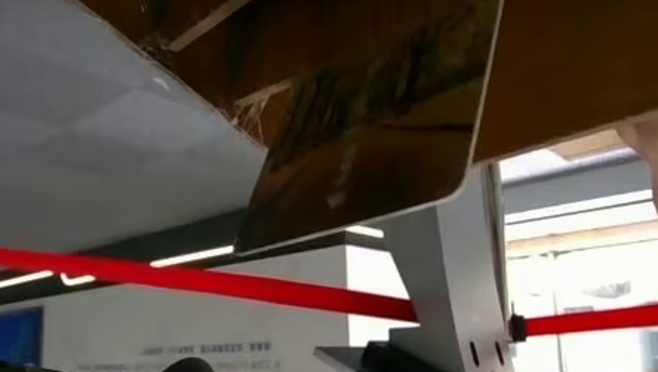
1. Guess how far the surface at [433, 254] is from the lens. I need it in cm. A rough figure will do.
128 cm
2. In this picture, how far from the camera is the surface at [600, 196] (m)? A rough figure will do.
3.48 m
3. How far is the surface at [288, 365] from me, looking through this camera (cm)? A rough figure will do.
345 cm
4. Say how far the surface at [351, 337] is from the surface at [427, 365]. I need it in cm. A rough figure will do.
209 cm
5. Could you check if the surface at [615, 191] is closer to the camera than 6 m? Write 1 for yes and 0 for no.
1
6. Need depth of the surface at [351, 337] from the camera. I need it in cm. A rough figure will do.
328 cm
